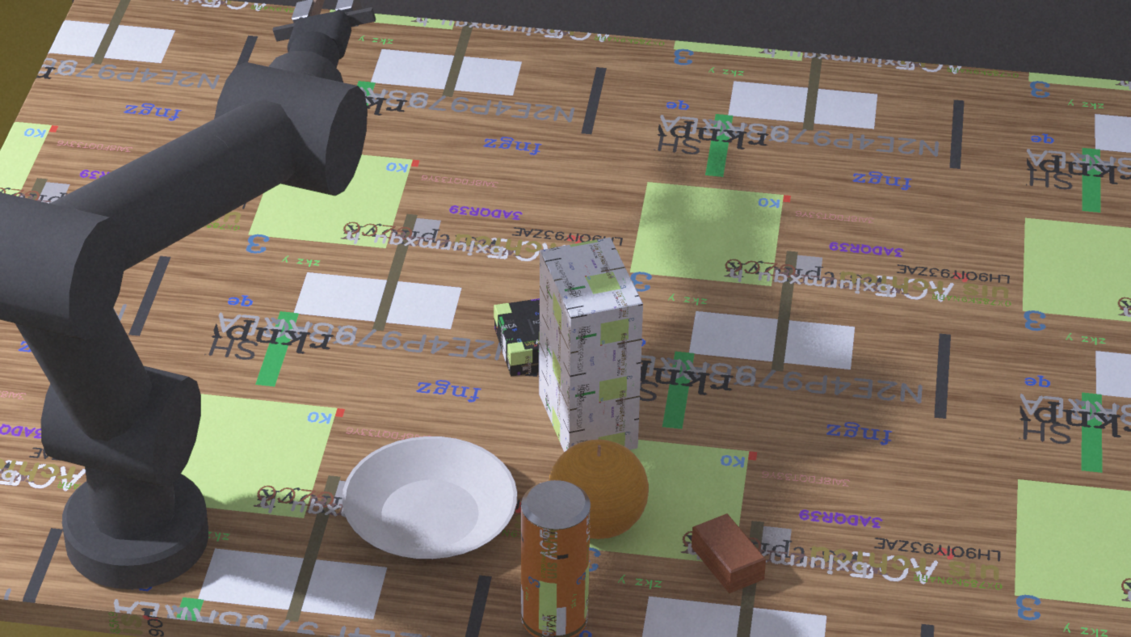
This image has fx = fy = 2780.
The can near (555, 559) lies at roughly seven feet from the camera.
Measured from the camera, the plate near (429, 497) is eight feet away.
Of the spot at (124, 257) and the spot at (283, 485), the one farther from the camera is the spot at (283, 485).
